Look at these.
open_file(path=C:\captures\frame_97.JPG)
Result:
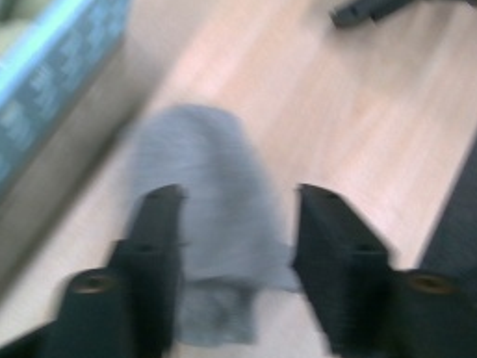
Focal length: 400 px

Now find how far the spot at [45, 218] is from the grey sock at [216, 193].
3 inches
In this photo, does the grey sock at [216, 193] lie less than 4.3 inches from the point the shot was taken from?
Nope
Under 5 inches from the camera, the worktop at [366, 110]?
Nope
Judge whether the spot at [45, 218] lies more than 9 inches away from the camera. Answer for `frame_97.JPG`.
Nope
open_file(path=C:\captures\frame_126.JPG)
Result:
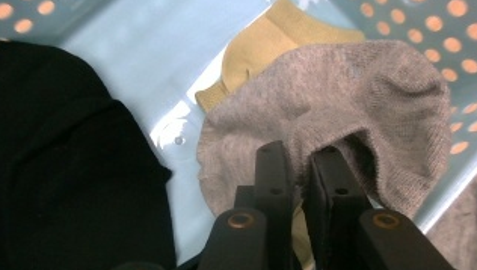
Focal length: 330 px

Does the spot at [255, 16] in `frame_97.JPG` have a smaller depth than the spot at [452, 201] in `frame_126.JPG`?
Nope
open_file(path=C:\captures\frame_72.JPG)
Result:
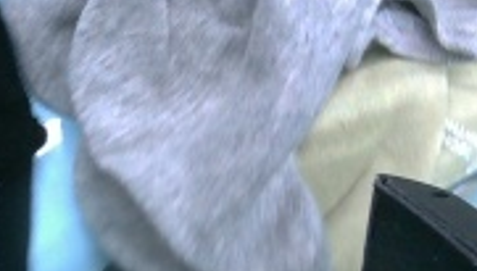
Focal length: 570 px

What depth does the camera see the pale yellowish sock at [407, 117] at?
7 inches
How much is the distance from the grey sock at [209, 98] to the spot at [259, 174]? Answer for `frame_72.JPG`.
1 inch
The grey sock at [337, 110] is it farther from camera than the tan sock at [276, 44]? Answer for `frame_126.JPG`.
Nope
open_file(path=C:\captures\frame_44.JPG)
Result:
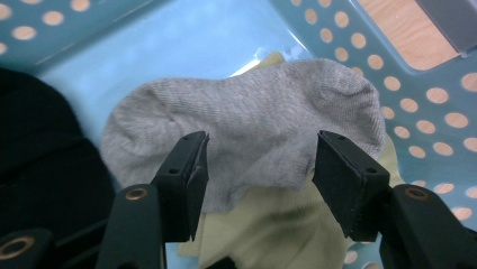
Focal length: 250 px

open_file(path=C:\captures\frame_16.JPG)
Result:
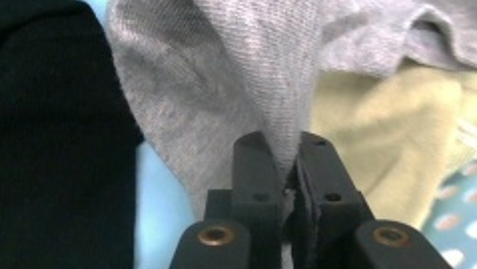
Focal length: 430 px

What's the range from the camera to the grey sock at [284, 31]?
4 inches
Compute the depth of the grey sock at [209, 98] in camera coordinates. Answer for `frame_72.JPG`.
6 inches
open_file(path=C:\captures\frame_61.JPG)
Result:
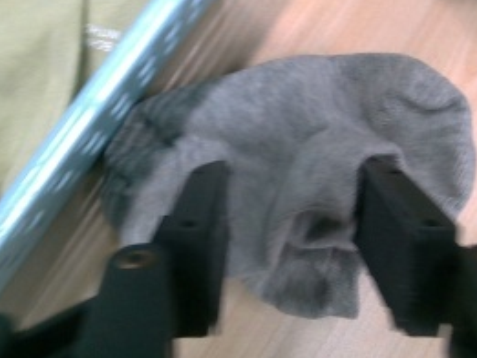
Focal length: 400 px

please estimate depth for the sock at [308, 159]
5 inches
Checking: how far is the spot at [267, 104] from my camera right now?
5 inches
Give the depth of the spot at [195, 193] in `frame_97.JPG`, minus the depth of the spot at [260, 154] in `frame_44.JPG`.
2 inches
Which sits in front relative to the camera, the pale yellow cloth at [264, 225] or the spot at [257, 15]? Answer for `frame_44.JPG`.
The pale yellow cloth at [264, 225]
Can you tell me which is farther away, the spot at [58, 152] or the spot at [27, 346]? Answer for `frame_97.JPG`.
The spot at [58, 152]
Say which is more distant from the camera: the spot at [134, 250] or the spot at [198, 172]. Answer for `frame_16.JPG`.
The spot at [134, 250]
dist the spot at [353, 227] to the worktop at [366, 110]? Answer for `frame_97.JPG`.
6 inches
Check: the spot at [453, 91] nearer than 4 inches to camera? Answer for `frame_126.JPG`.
Nope
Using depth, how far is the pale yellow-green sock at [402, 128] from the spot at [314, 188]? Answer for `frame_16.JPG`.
4 inches
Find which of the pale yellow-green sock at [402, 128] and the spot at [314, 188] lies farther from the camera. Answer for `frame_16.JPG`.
The pale yellow-green sock at [402, 128]
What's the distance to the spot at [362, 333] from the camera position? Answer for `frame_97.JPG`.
3 inches
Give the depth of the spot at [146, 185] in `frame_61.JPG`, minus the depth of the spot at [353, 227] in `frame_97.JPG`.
2 inches
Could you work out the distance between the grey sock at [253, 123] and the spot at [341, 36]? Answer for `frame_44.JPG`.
3 inches
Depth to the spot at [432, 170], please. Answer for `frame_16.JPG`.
6 inches
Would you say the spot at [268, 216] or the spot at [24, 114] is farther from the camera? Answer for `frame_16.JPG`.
The spot at [24, 114]
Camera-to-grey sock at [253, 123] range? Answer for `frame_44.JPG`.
5 inches
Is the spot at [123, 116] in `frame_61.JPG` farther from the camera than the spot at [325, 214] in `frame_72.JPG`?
Nope
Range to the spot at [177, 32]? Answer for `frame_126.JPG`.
8 inches
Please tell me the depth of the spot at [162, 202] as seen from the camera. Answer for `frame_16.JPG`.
6 inches
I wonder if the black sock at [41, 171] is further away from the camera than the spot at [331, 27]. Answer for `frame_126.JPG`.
Nope
